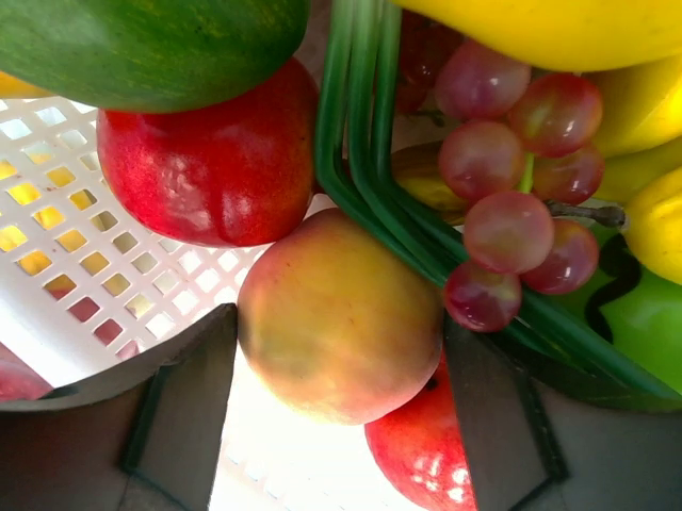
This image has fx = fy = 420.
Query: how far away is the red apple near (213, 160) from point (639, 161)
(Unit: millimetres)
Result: Around 112 millimetres, point to point.
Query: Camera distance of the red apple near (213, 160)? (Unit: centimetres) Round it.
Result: Looks like 12 centimetres.
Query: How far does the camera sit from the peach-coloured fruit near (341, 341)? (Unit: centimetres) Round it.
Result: 13 centimetres.
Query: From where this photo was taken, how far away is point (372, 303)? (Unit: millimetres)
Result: That's 127 millimetres.
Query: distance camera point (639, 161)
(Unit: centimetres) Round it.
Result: About 10 centimetres from the camera.
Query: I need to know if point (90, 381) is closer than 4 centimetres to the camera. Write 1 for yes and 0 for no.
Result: 0
